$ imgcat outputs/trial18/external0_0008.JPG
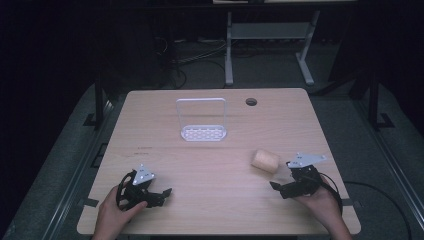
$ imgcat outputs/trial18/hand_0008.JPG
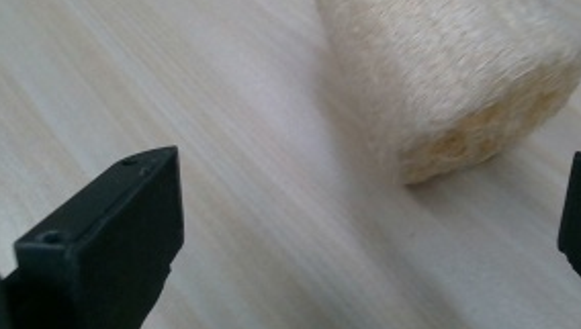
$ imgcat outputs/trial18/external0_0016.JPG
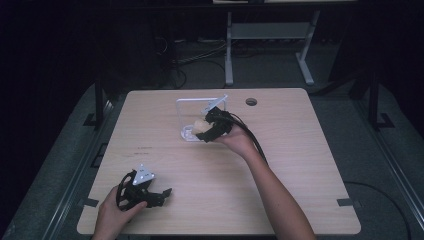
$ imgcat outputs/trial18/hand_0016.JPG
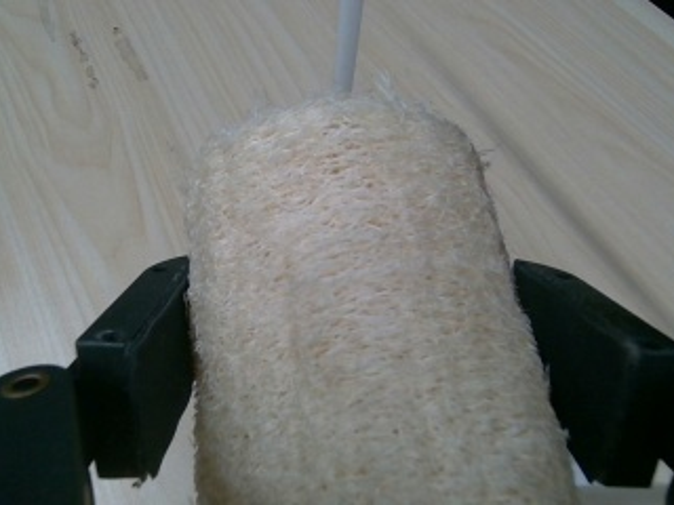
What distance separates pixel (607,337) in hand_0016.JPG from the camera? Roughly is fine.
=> 7 centimetres.
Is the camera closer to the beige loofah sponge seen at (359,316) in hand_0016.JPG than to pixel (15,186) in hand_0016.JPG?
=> Yes.
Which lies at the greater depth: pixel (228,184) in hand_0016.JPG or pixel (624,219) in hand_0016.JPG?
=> Pixel (624,219) in hand_0016.JPG.
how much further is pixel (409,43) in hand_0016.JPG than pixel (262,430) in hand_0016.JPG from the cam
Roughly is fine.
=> 22 centimetres.
